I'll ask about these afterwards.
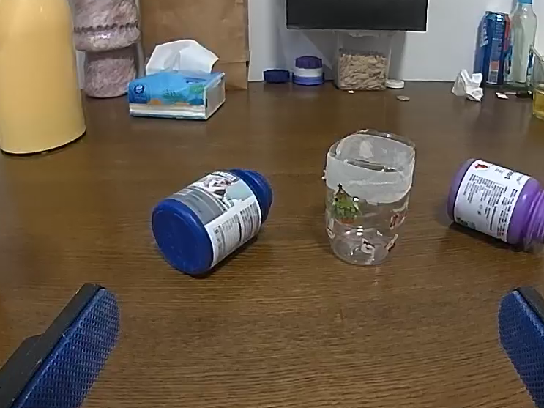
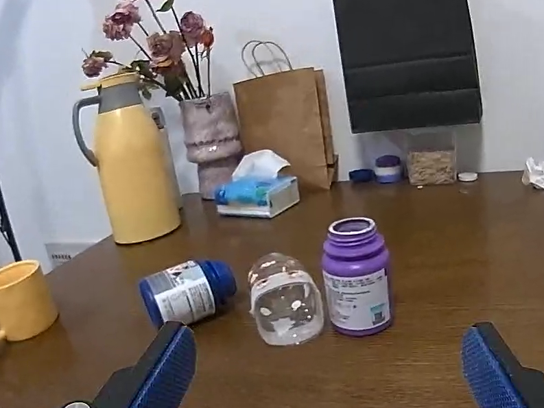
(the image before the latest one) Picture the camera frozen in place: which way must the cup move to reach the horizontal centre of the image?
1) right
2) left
2) left
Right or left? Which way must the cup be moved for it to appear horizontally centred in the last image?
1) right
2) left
1) right
